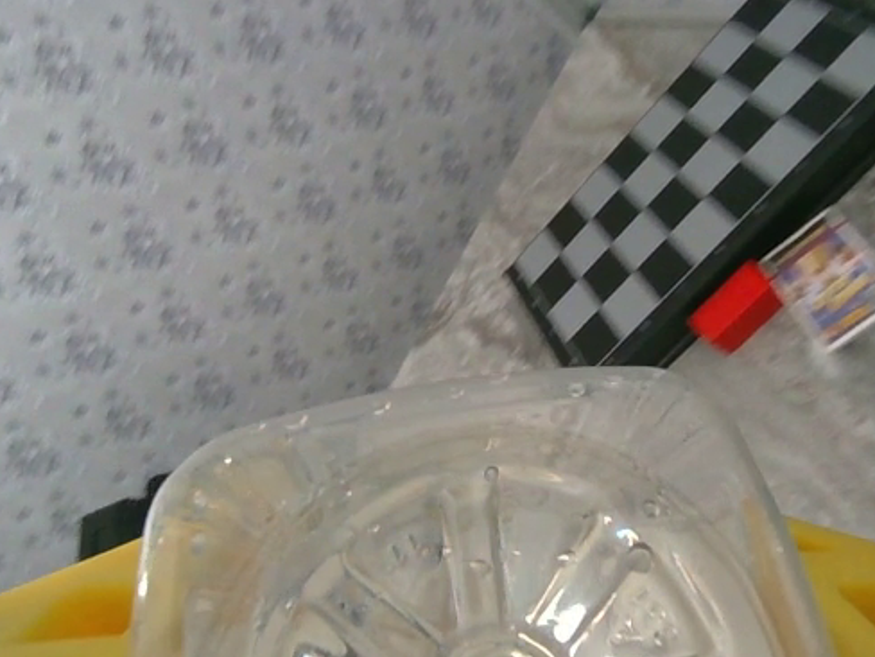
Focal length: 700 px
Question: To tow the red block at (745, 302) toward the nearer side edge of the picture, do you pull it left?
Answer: No

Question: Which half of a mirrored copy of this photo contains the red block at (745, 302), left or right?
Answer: Left

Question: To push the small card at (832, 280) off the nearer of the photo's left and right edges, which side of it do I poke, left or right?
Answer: Left

